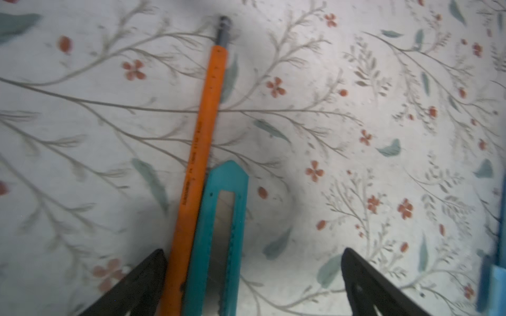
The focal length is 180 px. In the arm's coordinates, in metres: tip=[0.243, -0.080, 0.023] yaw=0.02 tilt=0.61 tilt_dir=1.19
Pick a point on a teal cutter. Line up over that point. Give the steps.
Teal cutter: at (221, 232)
Where the gripper would land: (244, 248)
Offset right in the image ≈ -0.014 m
Offset up in the image ≈ 0.009 m
Image right, in the arm's axes = (cos(yaw), sin(yaw)) = (cos(0.02), sin(0.02)) = (1.000, 0.020)
Image up, in the arm's axes = (-sin(yaw), cos(yaw)) = (-0.020, 1.000)
Move = offset right × image right + offset up × image up = -0.014 × (1.000, 0.020) + 0.009 × (-0.020, 1.000) = (-0.014, 0.009) m
Goal = tip + move = (0.243, -0.080) + (-0.014, 0.009) = (0.229, -0.071) m
Length of the move = √((-0.014)² + 0.009²) = 0.017 m
Already lined up (within 0.02 m)? 0.017 < 0.02, so yes
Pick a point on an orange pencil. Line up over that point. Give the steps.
Orange pencil: at (208, 123)
Where the gripper would land: (244, 248)
Offset right in the image ≈ -0.024 m
Offset up in the image ≈ 0.069 m
Image right, in the arm's axes = (cos(yaw), sin(yaw)) = (cos(0.02), sin(0.02)) = (1.000, 0.020)
Image up, in the arm's axes = (-sin(yaw), cos(yaw)) = (-0.020, 1.000)
Move = offset right × image right + offset up × image up = -0.024 × (1.000, 0.020) + 0.069 × (-0.020, 1.000) = (-0.025, 0.069) m
Goal = tip + move = (0.243, -0.080) + (-0.025, 0.069) = (0.218, -0.011) m
Length of the move = √((-0.025)² + 0.069²) = 0.073 m
Already lined up (within 0.02 m)? 0.073 ≥ 0.02, so no
